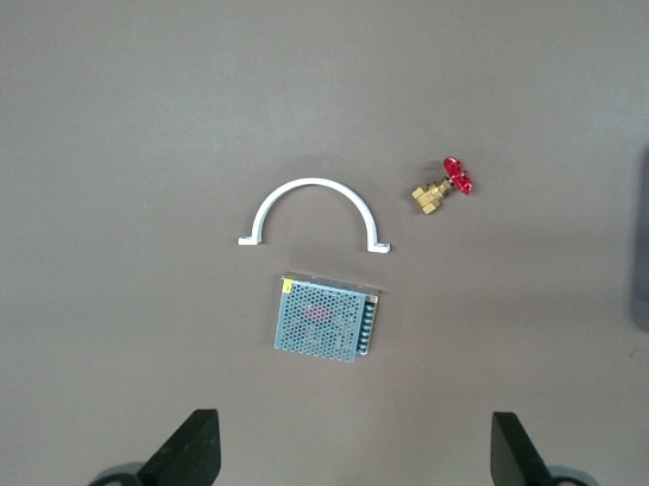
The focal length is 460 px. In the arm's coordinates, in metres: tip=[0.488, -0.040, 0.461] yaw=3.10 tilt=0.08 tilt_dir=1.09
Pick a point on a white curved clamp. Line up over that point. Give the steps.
White curved clamp: pixel (376, 246)
Where the gripper would land: (388, 252)
Error right in the image ≈ -0.016 m
Error up in the image ≈ 0.012 m
Image right, in the arm's axes = (cos(yaw), sin(yaw)) = (cos(3.10), sin(3.10)) = (-0.999, 0.042)
Image up, in the arm's axes = (-sin(yaw), cos(yaw)) = (-0.042, -0.999)
Move = error right × image right + error up × image up = -0.016 × (-0.999, 0.042) + 0.012 × (-0.042, -0.999) = (0.015, -0.013) m
New position = tip + move = (0.488, -0.040) + (0.015, -0.013) = (0.503, -0.053) m
Length of the move = √(0.015² + (-0.013)²) = 0.01985 m
Already lined up (within 0.02 m)? 0.01985 < 0.02, so yes
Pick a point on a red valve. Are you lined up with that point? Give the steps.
Red valve: pixel (458, 175)
Where the gripper would land: (388, 252)
Error right in the image ≈ 0.088 m
Error up in the image ≈ 0.101 m
Image right, in the arm's axes = (cos(yaw), sin(yaw)) = (cos(3.10), sin(3.10)) = (-0.999, 0.042)
Image up, in the arm's axes = (-sin(yaw), cos(yaw)) = (-0.042, -0.999)
Move = error right × image right + error up × image up = 0.088 × (-0.999, 0.042) + 0.101 × (-0.042, -0.999) = (-0.092, -0.097) m
New position = tip + move = (0.488, -0.040) + (-0.092, -0.097) = (0.396, -0.137) m
Length of the move = √((-0.092)² + (-0.097)²) = 0.134 m
Lined up (within 0.02 m)? 0.134 ≥ 0.02, so no
